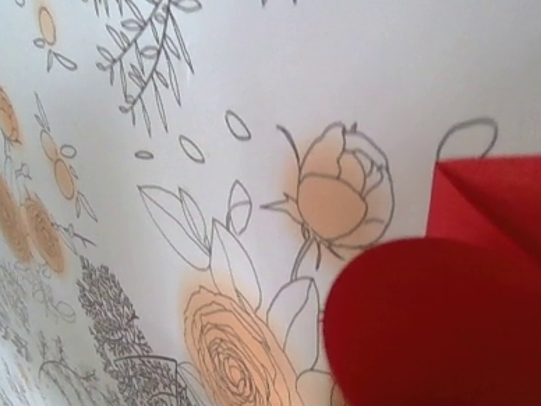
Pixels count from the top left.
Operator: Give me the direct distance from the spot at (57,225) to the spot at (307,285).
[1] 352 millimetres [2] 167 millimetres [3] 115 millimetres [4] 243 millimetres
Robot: 3
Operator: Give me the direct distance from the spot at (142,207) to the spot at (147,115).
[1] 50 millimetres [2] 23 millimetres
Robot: 2
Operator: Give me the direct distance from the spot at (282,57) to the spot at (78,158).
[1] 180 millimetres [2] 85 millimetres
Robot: 2
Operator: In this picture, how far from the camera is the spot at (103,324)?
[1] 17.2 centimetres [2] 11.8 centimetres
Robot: 1
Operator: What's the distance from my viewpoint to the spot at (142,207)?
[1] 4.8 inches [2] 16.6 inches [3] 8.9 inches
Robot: 1
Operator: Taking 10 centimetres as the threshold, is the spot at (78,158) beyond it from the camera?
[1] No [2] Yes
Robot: 2
